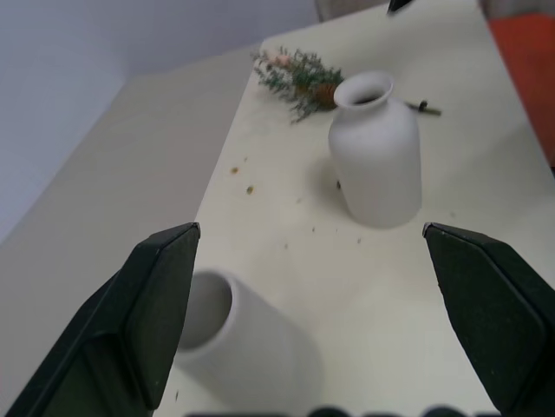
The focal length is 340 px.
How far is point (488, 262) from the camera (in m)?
0.071
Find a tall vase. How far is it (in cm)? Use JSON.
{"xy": [375, 138], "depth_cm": 26.9}
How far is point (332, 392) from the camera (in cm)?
25.1
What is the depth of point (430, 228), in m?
0.100
